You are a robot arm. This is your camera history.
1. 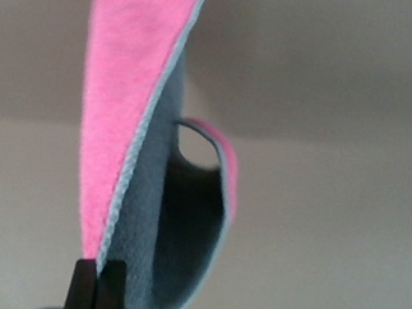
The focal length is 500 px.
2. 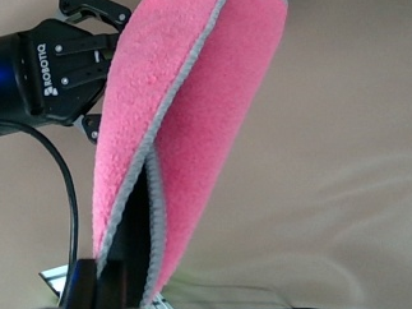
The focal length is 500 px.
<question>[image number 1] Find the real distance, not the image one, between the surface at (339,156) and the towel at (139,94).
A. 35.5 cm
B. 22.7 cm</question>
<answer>A. 35.5 cm</answer>
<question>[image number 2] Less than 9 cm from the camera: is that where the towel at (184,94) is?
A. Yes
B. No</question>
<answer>B. No</answer>
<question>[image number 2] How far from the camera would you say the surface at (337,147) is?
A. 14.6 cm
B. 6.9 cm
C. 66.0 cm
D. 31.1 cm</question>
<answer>C. 66.0 cm</answer>
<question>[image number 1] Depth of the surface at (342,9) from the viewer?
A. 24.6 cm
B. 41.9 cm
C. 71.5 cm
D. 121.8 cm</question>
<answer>B. 41.9 cm</answer>
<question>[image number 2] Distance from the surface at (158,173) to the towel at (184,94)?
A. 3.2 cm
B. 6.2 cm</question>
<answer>A. 3.2 cm</answer>
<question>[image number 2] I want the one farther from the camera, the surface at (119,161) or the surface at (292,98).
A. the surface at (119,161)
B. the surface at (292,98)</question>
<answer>B. the surface at (292,98)</answer>
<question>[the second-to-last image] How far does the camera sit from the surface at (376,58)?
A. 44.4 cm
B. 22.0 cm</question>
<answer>A. 44.4 cm</answer>
